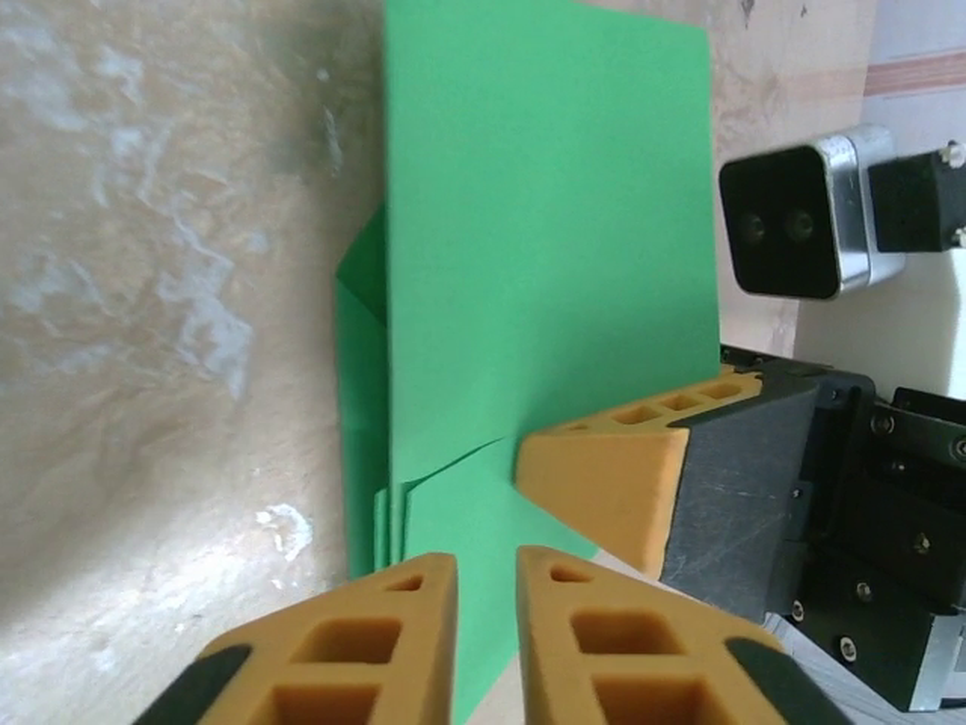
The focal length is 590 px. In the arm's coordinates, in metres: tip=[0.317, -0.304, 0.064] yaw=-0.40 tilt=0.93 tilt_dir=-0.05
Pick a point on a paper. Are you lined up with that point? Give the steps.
Paper: at (542, 242)
Going straight down, the gripper lands at: (306, 497)
Offset right in the image ≈ 0.044 m
Offset up in the image ≈ 0.052 m
Image right, in the arm's axes = (cos(yaw), sin(yaw)) = (cos(-0.40), sin(-0.40)) = (0.921, -0.389)
Image up, in the arm's axes = (-sin(yaw), cos(yaw)) = (0.389, 0.921)
Move = offset right × image right + offset up × image up = 0.044 × (0.921, -0.389) + 0.052 × (0.389, 0.921) = (0.061, 0.031) m
Target = tip + move = (0.317, -0.304) + (0.061, 0.031) = (0.378, -0.273) m
Distance to move = √(0.061² + 0.031²) = 0.068 m
Lined up (within 0.02 m)? 0.068 ≥ 0.02, so no
